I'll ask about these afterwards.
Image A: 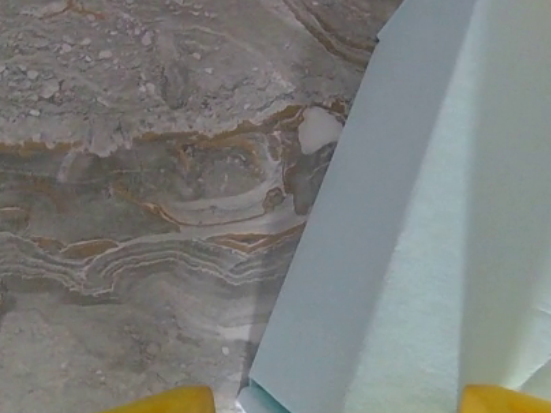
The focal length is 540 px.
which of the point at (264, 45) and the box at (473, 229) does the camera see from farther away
Between the box at (473, 229) and the point at (264, 45), the one that lies farther from the camera is the point at (264, 45).
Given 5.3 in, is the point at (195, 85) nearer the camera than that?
No.
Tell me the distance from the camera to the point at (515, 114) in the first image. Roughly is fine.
Measured from the camera, the point at (515, 114) in the first image is 4 in away.
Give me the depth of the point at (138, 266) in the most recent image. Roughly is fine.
Along the camera's viewing axis, the point at (138, 266) in the most recent image is 7 in out.
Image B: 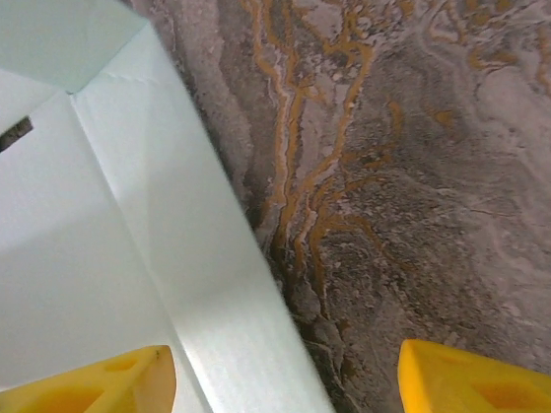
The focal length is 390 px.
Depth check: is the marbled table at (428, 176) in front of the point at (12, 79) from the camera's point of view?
Yes.
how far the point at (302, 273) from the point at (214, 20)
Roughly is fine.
In the real scene, the point at (302, 273) and the point at (214, 20) are separated by 3 in, point to point.
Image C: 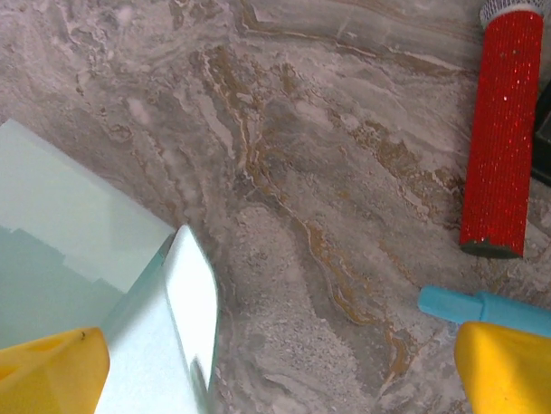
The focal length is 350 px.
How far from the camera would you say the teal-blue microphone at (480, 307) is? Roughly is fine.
From the lens, the teal-blue microphone at (480, 307) is about 9 in away.
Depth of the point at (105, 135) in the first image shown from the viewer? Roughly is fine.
By my estimate, the point at (105, 135) in the first image shown is 8 in from the camera.
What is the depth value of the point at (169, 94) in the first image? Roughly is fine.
The estimated depth of the point at (169, 94) in the first image from the camera is 8 in.
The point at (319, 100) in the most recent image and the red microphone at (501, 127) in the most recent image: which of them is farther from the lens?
Between the point at (319, 100) in the most recent image and the red microphone at (501, 127) in the most recent image, the object deeper in the scene is the point at (319, 100) in the most recent image.
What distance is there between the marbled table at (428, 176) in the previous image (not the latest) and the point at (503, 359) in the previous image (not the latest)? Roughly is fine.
The segment joining the marbled table at (428, 176) in the previous image (not the latest) and the point at (503, 359) in the previous image (not the latest) has a length of 2 in.
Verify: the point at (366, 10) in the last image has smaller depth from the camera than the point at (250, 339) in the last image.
No.
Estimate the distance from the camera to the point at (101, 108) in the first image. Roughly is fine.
Seen from the camera, the point at (101, 108) in the first image lies at a depth of 8 in.
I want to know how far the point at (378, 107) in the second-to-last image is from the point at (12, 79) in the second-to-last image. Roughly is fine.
The distance from the point at (378, 107) in the second-to-last image to the point at (12, 79) in the second-to-last image is 4 in.
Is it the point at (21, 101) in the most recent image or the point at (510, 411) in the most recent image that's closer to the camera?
The point at (21, 101) in the most recent image and the point at (510, 411) in the most recent image differ in depth, and the closer of them is the point at (510, 411) in the most recent image.
